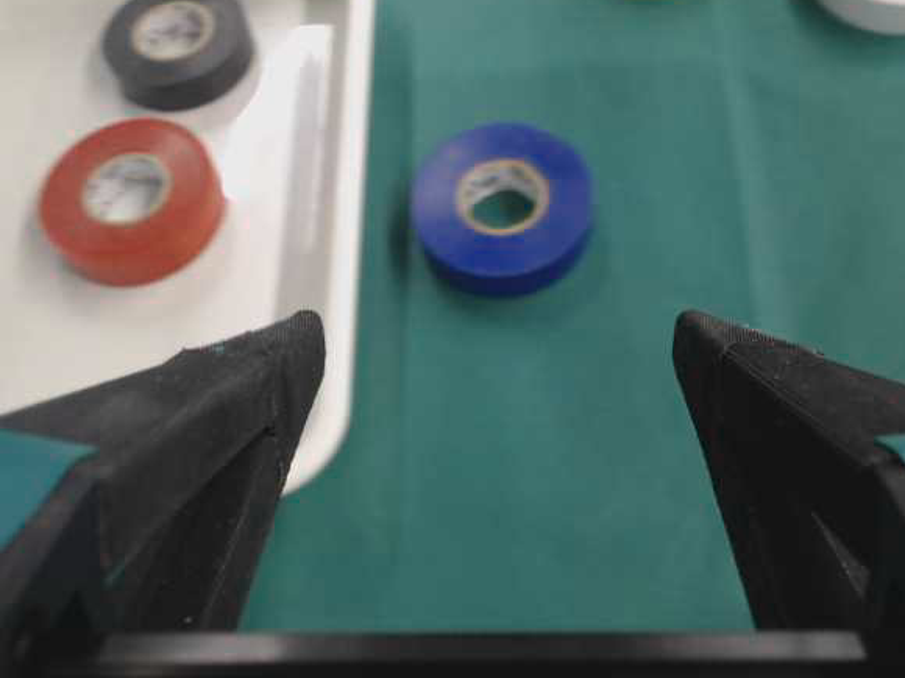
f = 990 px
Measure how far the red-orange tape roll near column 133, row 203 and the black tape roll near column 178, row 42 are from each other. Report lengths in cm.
8.8 centimetres
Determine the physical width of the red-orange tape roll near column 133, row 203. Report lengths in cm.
7.1 centimetres
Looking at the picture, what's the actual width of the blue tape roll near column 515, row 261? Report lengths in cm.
7.3 centimetres
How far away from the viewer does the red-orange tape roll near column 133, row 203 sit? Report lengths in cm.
43.3 centimetres
